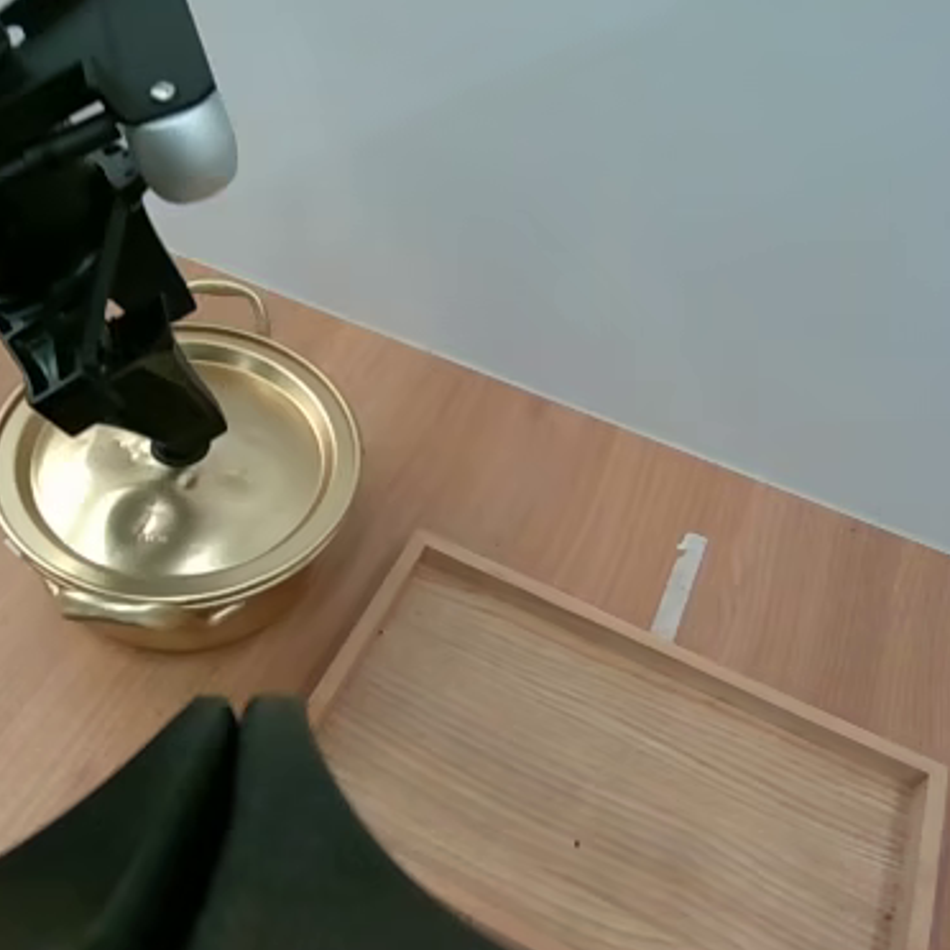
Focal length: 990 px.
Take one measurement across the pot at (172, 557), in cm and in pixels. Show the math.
True size ≈ 16.7 cm
Edge pixels: (39, 575), (333, 385)
Apparent size = √((333 - 39)² + (575 - 385)²) = 350 px
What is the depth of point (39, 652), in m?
0.466
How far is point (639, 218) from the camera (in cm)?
49.3
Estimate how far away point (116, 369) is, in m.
0.371
